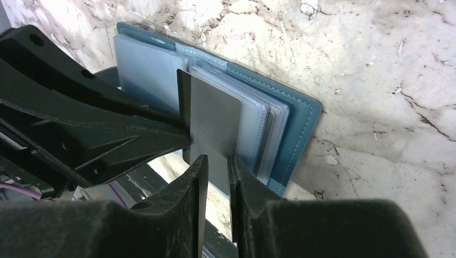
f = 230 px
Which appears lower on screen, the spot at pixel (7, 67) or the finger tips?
The finger tips are lower in the 2D image.
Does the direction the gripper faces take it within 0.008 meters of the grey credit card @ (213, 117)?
Nope.
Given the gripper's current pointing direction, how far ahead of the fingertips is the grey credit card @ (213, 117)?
Close to 0.018 meters.
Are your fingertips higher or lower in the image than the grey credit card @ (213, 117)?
In the image, the fingertips appear lower than the grey credit card @ (213, 117).
